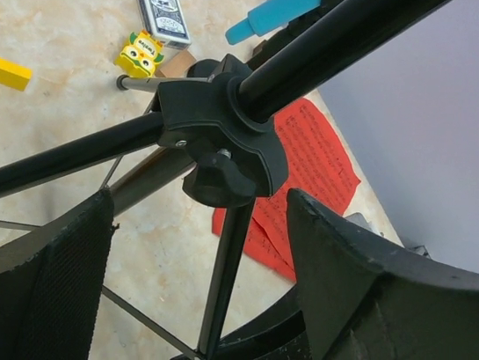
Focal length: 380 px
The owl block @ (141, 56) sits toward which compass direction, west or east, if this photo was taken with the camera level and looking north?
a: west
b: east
a
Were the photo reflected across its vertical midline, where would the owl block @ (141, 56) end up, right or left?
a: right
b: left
a
